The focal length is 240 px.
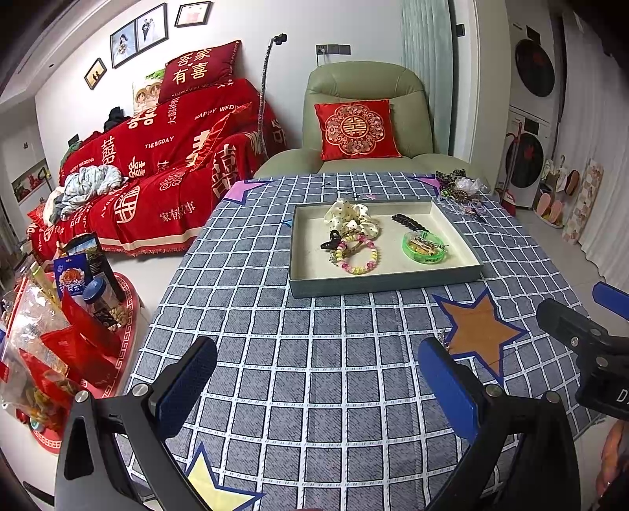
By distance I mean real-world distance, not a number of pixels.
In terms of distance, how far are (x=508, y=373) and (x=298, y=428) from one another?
258mm

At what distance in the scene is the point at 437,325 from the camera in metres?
0.281

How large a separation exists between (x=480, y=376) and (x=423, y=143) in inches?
53.61

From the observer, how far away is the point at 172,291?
0.352 m

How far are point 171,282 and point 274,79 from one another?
70.95 inches

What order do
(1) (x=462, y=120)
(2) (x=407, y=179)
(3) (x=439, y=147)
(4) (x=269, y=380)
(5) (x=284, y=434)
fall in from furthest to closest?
1. (3) (x=439, y=147)
2. (1) (x=462, y=120)
3. (2) (x=407, y=179)
4. (4) (x=269, y=380)
5. (5) (x=284, y=434)

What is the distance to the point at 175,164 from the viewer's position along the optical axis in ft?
4.615

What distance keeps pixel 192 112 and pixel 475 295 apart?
190.8 centimetres

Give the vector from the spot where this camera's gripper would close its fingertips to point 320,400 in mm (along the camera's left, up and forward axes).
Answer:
(-3, -102, 96)

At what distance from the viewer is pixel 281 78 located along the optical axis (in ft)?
4.619

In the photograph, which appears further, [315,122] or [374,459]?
[315,122]

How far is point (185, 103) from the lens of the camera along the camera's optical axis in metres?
1.272

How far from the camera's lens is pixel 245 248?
0.429 metres

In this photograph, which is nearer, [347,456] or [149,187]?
[347,456]

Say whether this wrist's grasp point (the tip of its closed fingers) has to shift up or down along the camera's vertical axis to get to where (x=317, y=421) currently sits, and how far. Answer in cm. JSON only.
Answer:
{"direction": "down", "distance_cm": 11.8}

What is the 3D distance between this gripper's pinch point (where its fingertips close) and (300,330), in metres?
0.170

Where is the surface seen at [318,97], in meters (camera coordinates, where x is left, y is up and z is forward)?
(-0.005, 1.025, 1.189)

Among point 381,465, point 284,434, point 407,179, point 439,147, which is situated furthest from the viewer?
point 439,147

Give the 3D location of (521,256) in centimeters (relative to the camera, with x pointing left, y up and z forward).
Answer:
(-41.5, 2.5, 36.5)

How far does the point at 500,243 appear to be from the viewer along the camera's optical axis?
398 mm

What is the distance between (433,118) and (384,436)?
1594mm

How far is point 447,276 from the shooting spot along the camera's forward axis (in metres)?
0.316

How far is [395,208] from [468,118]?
1.155m

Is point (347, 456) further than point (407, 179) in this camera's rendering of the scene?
No

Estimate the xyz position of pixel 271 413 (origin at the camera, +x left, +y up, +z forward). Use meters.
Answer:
(0.047, -0.150, 0.217)

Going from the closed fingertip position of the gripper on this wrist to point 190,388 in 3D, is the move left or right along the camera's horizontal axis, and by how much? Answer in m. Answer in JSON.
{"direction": "left", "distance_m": 0.051}

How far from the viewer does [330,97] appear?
1180mm
